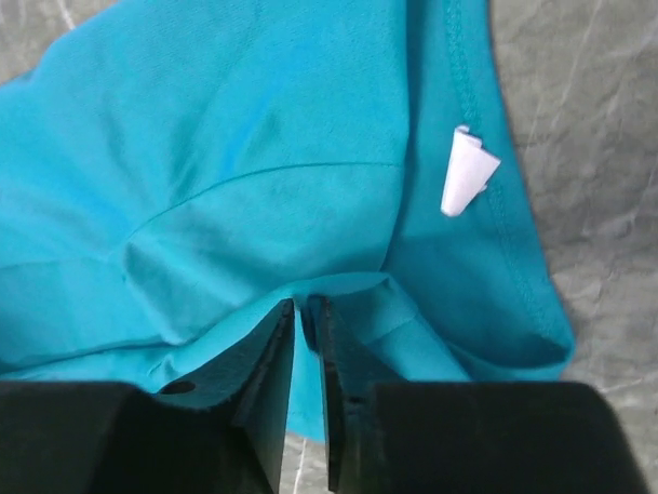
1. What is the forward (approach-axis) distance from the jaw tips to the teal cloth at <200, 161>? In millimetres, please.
About 79 mm, forward only.
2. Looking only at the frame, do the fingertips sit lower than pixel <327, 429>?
No.
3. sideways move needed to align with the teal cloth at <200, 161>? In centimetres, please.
Roughly 5.2 cm left for the teal cloth at <200, 161>.
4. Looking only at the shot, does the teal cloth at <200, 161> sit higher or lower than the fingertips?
The teal cloth at <200, 161> is higher in the shot.
